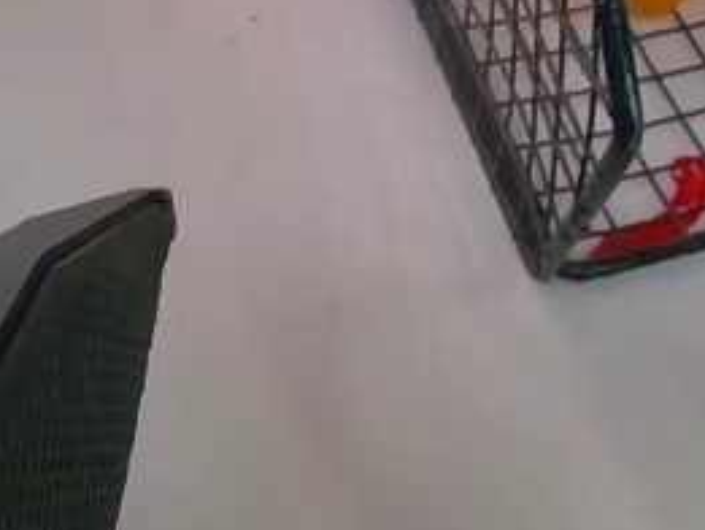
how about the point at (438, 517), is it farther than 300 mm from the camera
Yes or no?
no
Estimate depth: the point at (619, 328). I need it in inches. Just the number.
7.8
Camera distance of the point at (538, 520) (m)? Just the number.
0.179
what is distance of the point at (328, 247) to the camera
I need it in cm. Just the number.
21.3
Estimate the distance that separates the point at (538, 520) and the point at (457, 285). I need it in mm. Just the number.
48
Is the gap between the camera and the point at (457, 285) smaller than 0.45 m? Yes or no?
yes
